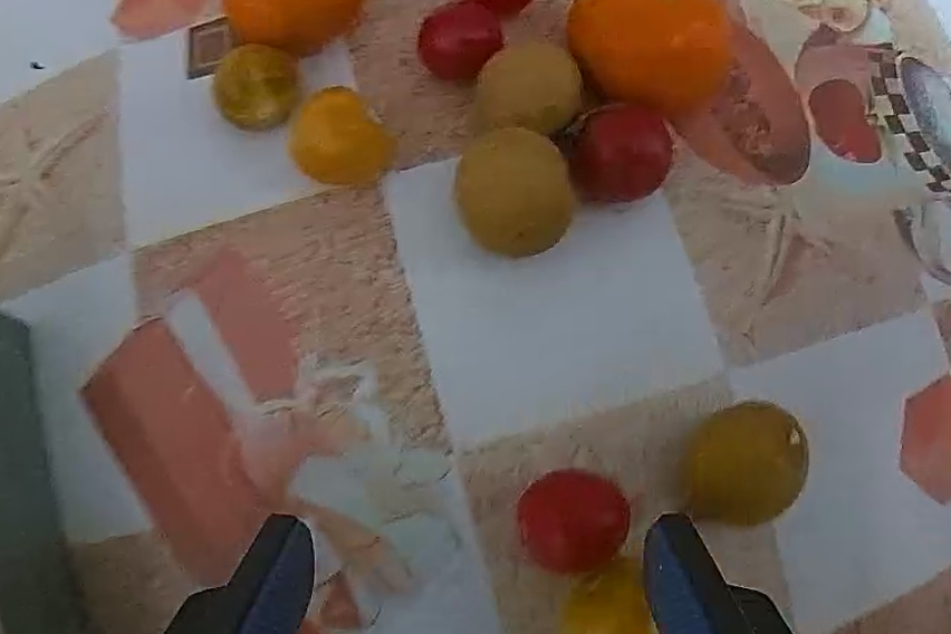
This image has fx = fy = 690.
After rotating the image 360 degrees, does the small yellow fruit at pixel column 604, row 622 appear to the left of the yellow-green fruit at pixel column 747, row 455? Return JSON.

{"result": "yes"}

If you index the photo as a matrix with rows counted from the top, does the small yellow fruit at pixel column 604, row 622 sit in a later row than the yellow-green fruit at pixel column 747, row 455? Return JSON.

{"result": "yes"}

To start with the leftmost of the two items in the image, which should the arm pick up, the red tomato at pixel column 573, row 516 or the yellow-green fruit at pixel column 747, row 455? Return JSON.

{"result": "the red tomato"}

